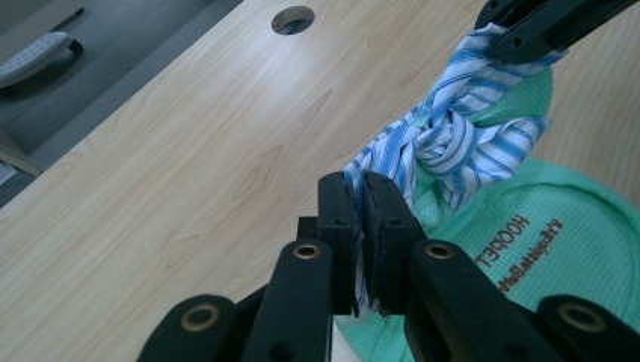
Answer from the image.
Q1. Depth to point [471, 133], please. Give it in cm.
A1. 11.7 cm

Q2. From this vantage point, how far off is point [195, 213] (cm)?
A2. 26.5 cm

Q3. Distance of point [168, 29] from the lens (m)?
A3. 1.365 m

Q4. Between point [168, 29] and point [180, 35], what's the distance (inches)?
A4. 3.5 in

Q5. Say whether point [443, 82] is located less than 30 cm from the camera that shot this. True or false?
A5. true

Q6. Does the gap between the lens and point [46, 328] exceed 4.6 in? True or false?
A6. true

